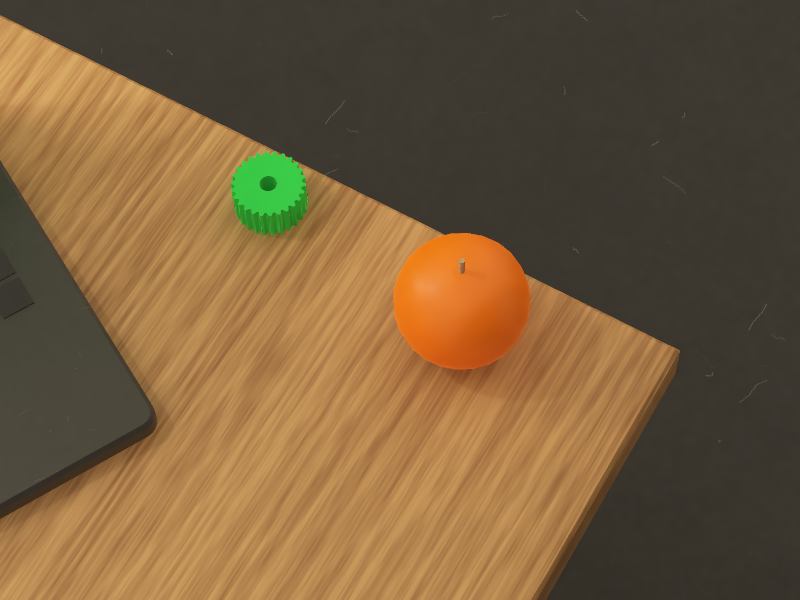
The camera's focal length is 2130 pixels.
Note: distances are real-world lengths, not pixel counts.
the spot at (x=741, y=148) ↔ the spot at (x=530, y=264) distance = 0.7ft
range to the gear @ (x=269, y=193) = 3.3ft
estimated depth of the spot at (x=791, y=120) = 5.9ft
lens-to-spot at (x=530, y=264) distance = 5.8ft
